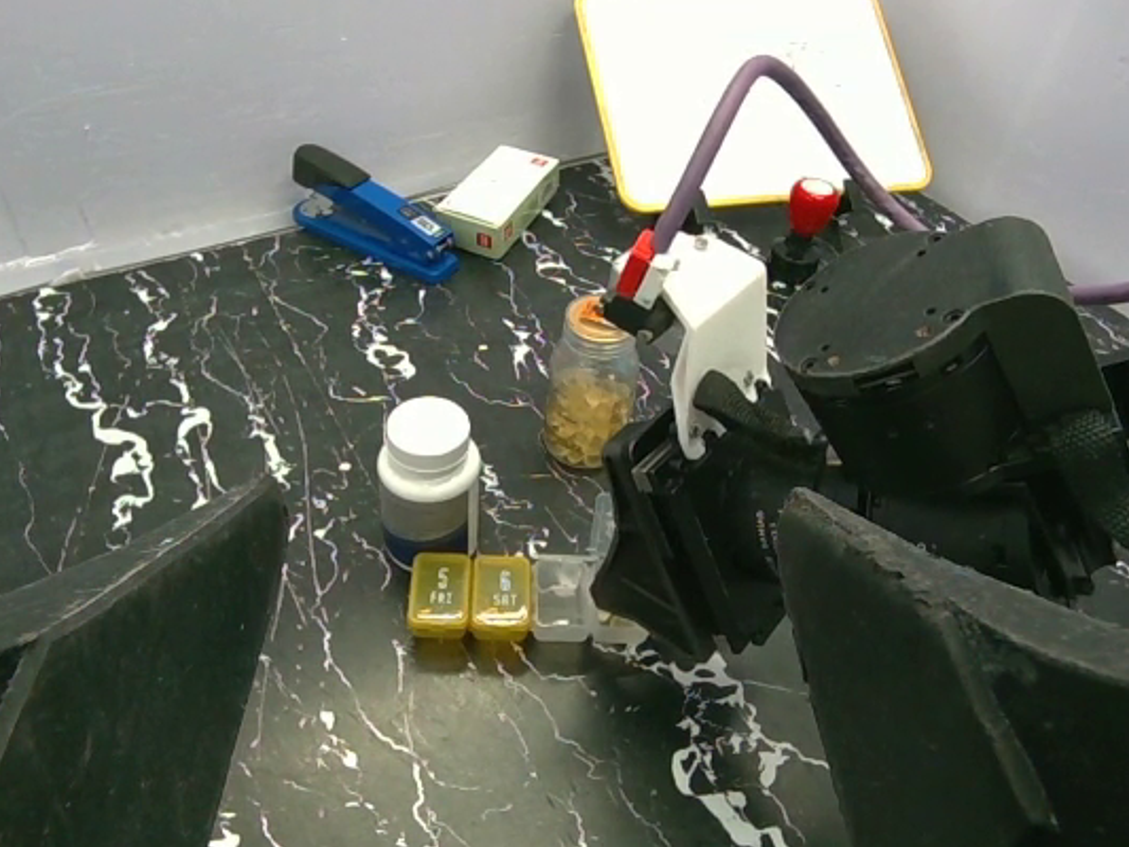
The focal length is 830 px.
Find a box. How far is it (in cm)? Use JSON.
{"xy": [503, 195], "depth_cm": 64.7}
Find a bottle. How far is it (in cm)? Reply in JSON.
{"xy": [428, 460], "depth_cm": 37.5}
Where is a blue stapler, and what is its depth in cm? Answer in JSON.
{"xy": [352, 208], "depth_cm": 62.4}
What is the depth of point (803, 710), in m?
0.389
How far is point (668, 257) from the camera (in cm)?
29.1
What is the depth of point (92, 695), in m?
0.087
